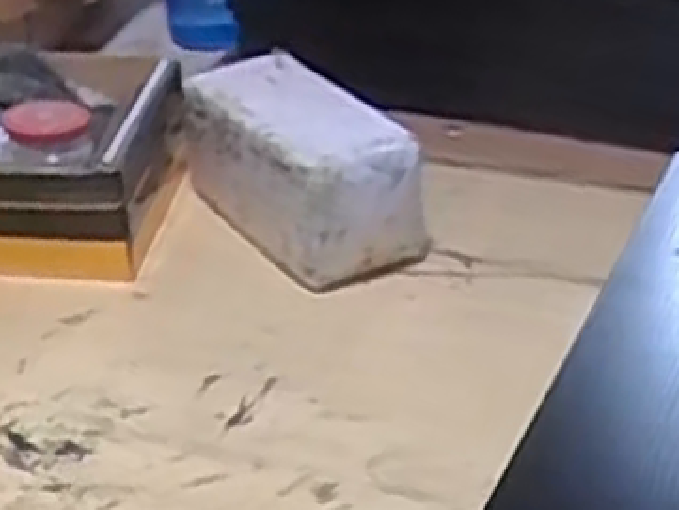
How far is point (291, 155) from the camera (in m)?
0.972
